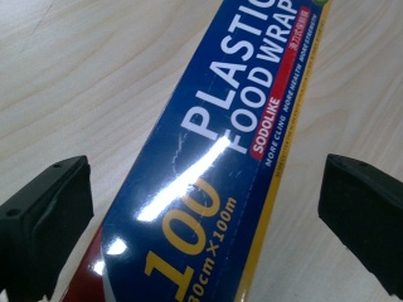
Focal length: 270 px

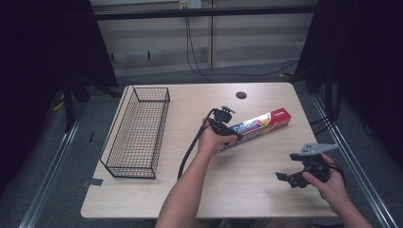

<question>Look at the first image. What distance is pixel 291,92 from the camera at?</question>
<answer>11.3 centimetres</answer>
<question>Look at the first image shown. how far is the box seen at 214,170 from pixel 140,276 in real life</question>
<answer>4.0 centimetres</answer>
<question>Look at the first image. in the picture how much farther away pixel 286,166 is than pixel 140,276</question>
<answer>8.7 centimetres</answer>
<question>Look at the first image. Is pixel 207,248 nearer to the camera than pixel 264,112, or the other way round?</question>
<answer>Pixel 207,248</answer>
